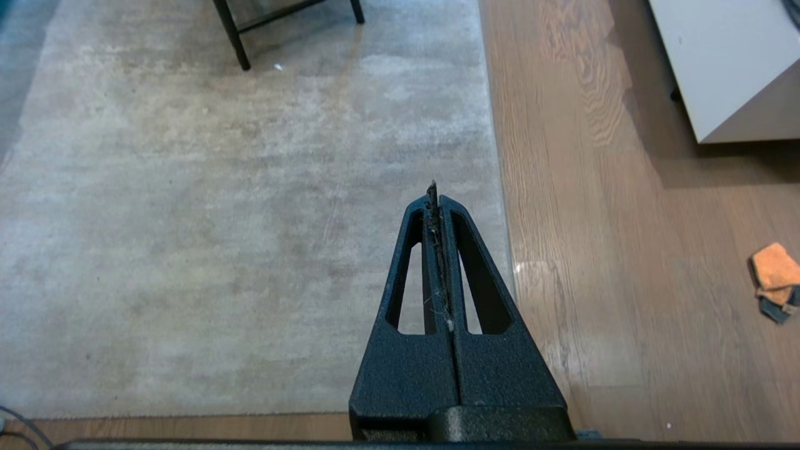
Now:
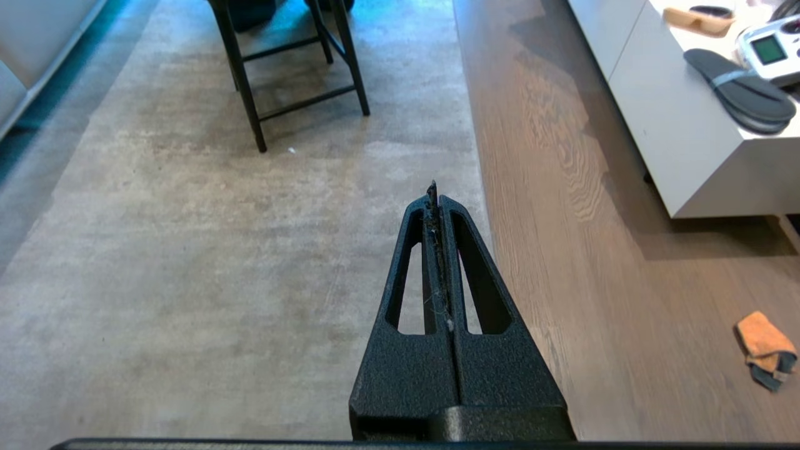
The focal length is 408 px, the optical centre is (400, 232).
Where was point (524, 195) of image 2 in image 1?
[536, 116]
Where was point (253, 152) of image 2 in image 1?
[235, 69]
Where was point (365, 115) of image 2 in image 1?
[359, 23]
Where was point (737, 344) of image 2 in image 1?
[750, 277]
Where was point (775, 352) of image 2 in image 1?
[789, 286]
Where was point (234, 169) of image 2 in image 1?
[215, 90]
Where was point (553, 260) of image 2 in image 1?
[564, 190]
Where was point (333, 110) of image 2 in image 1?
[322, 17]
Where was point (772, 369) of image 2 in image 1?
[783, 302]
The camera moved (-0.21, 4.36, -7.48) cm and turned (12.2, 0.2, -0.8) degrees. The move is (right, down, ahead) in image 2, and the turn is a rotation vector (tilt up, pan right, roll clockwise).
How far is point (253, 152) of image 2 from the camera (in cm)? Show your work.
Match in image 1: (235, 69)
Lens distortion: small
Without the rotation = (235, 69) rotated by (-12.2, -0.2, 0.8) degrees = (245, 161)
Disparity in y = 161 - 152 = 9 px, too small to triangulate
Estimated depth ≈ 143.2 cm
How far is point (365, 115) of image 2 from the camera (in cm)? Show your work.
Match in image 1: (359, 23)
Lens distortion: small
Without the rotation = (359, 23) rotated by (-12.2, -0.2, 0.8) degrees = (363, 123)
Disparity in y = 123 - 115 = 8 px, too small to triangulate
Estimated depth ≈ 151.4 cm
